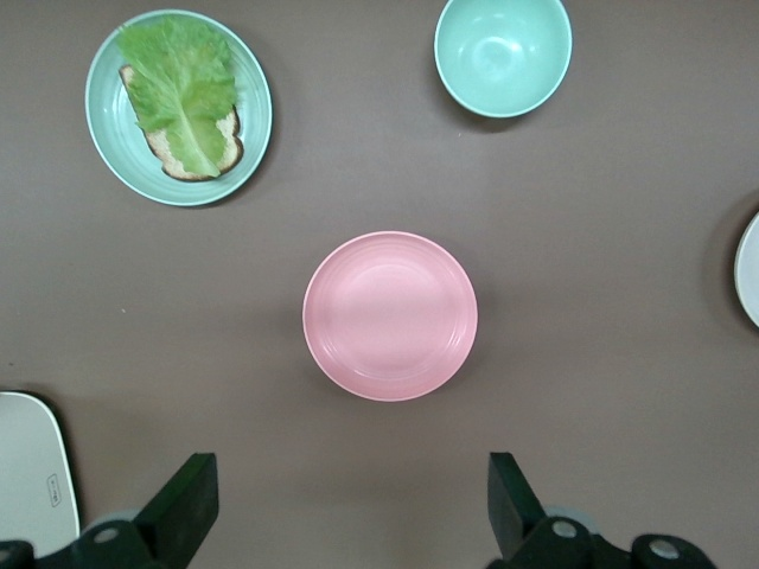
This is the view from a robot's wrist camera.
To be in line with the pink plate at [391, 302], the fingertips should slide 2.0 centimeters to the right.
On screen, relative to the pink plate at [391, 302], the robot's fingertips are lower.
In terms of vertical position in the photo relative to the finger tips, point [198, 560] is further down.
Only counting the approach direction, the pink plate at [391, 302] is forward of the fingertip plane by 38.1 centimeters.
